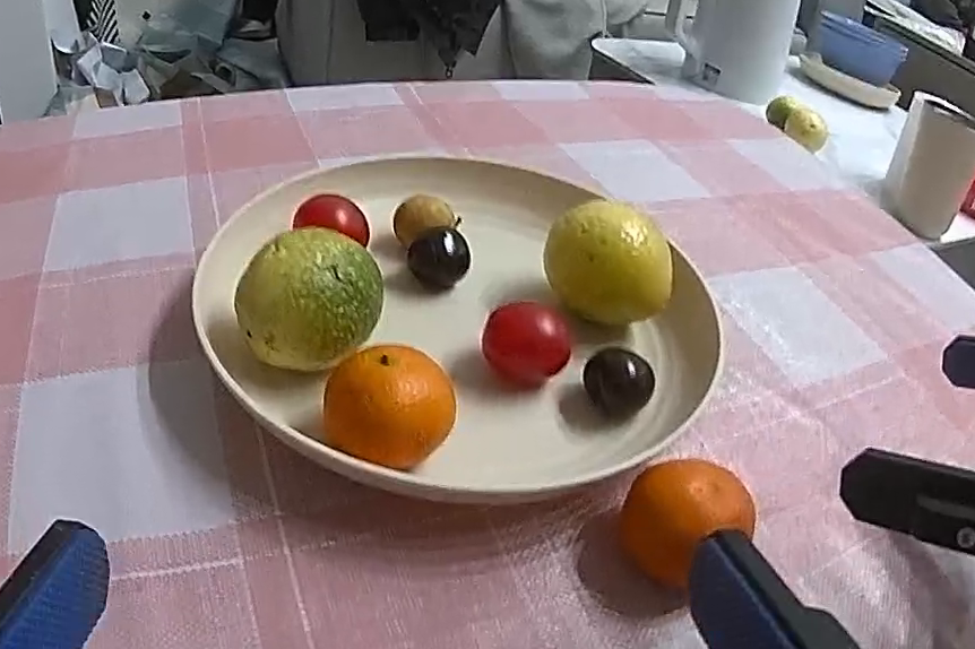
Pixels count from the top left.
If the picture were mirrored horizontally, on which side of the small brown-yellow fruit seen at (424, 211) would the white kettle show up, left or right?
left
If you rotated this photo by 180 degrees, would the orange seen at (387, 406) be the higher of the two, compared with the white kettle?
yes
Which way should a wrist camera swing, right or left, to re-center its view from the orange seen at (387, 406) to the white kettle?
right
If they were exactly equal in size, which would fill less of the frame: the white kettle or the orange seen at (387, 406)?
the white kettle
